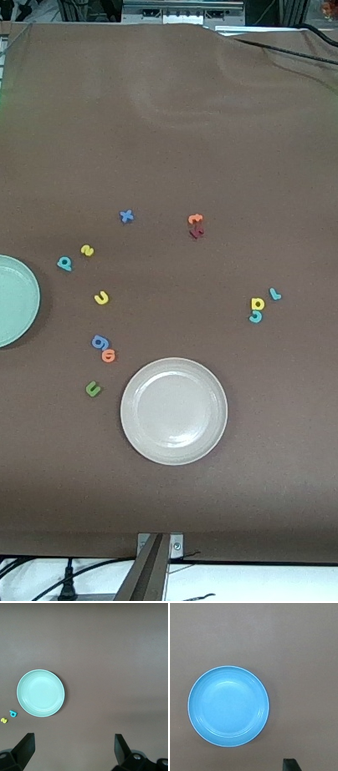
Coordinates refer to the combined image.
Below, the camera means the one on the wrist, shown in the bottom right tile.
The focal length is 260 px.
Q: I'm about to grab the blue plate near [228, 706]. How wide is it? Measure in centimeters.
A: Around 19.9 cm
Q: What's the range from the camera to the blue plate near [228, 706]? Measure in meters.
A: Around 0.632 m
